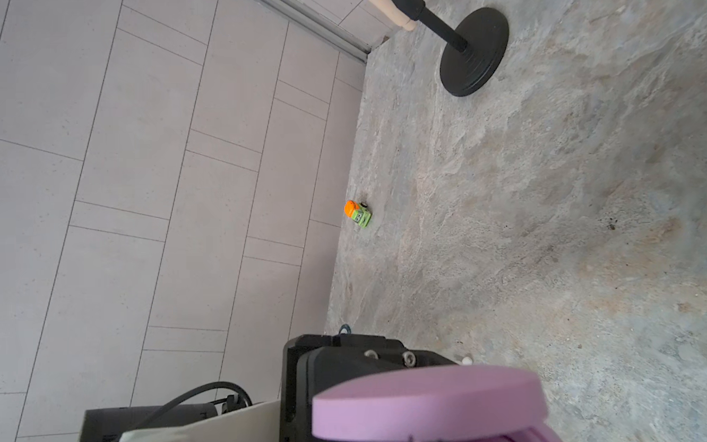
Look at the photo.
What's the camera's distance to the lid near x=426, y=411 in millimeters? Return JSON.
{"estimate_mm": 65}
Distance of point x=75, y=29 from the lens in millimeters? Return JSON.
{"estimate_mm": 620}
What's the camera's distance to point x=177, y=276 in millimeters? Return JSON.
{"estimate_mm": 671}
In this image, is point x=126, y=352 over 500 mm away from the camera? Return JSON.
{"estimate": true}
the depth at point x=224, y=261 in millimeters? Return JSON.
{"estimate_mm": 711}
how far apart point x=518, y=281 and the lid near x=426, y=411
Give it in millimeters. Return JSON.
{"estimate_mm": 361}
